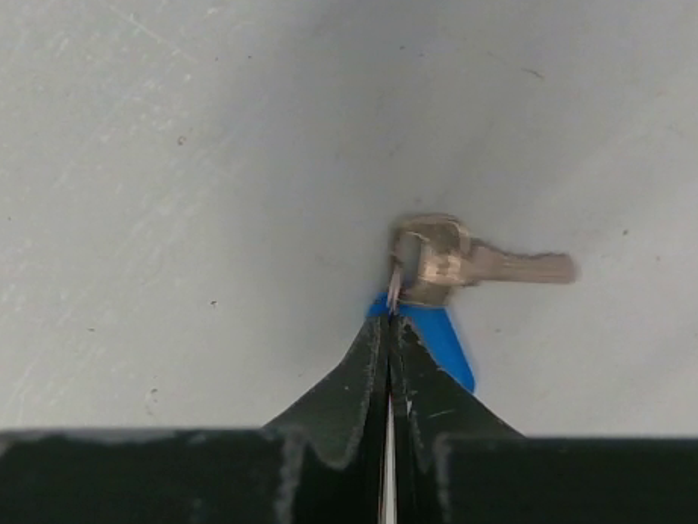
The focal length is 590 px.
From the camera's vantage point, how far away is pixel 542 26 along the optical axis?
0.127 metres

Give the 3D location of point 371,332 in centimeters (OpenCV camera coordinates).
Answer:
(0.5, 1.5, 12.8)

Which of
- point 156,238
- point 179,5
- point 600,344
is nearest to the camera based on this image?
point 179,5

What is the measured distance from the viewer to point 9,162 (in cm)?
13.5

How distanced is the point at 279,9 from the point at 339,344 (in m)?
0.086

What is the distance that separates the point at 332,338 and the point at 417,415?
8.1 centimetres

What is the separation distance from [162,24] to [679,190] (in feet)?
0.428

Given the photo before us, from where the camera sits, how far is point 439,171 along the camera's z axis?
14.2 centimetres

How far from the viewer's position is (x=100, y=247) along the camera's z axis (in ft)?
0.479

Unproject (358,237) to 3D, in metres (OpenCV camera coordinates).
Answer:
(0.003, -0.006, 0.149)

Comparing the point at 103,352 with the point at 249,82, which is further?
the point at 103,352

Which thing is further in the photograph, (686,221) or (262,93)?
(686,221)

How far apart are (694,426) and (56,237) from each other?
20.2 centimetres

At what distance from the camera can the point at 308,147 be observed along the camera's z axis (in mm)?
137

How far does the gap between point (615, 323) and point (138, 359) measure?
13.4 cm

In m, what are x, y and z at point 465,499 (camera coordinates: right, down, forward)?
(0.006, 0.013, 0.032)

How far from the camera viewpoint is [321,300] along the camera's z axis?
15.7 cm

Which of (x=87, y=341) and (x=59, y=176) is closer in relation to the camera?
(x=59, y=176)

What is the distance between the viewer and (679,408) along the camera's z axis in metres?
0.187

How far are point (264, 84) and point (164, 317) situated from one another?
0.066 m

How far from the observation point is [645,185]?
14.7 cm

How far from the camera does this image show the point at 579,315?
0.166 metres

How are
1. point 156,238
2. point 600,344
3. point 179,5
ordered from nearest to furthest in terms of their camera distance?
point 179,5 < point 156,238 < point 600,344
